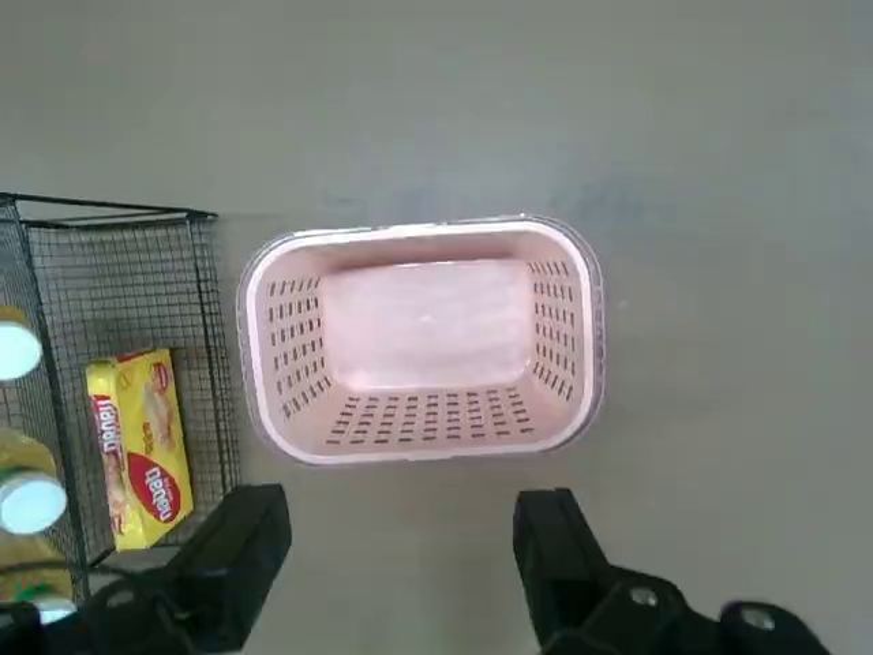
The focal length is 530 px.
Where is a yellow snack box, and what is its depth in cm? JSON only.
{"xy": [141, 442], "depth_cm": 55.5}
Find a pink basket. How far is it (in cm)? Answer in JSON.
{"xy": [422, 343], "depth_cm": 60.3}
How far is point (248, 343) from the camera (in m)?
0.433
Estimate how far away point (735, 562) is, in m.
0.636
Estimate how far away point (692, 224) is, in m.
0.584
